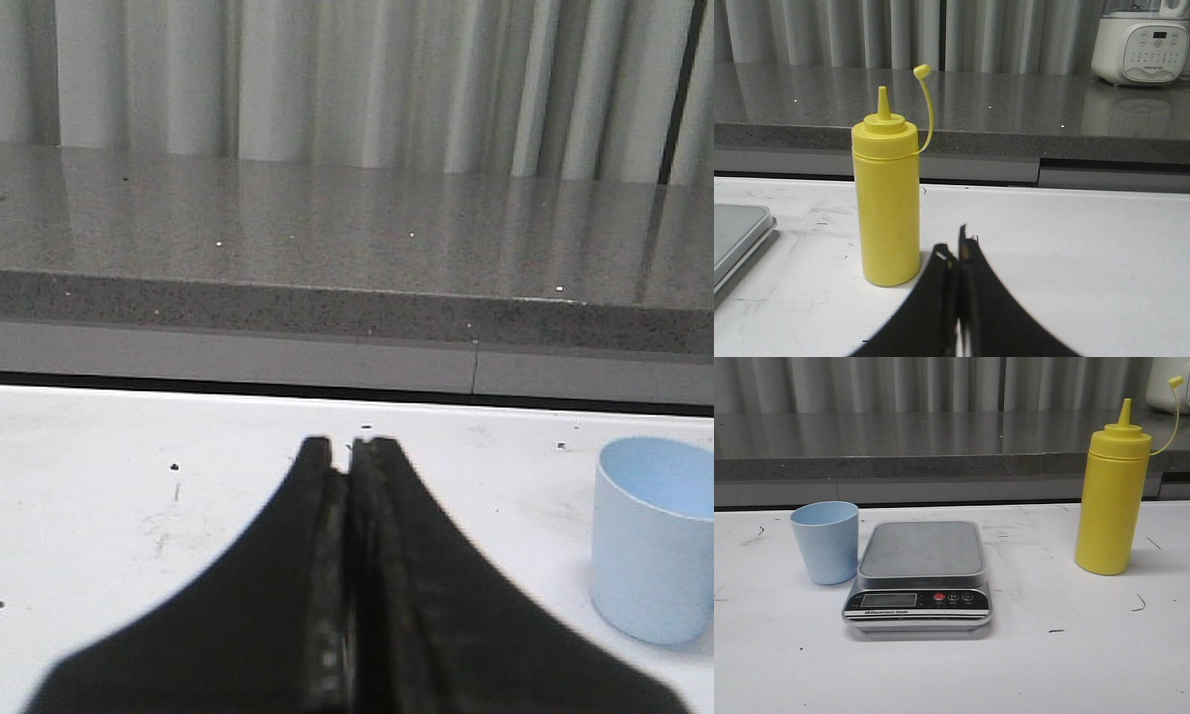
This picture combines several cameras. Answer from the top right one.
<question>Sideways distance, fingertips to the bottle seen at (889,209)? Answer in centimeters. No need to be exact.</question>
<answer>It's 6 centimeters to the left.</answer>
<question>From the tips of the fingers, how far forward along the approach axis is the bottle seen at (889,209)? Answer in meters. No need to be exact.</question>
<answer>About 0.21 meters along the axis.</answer>
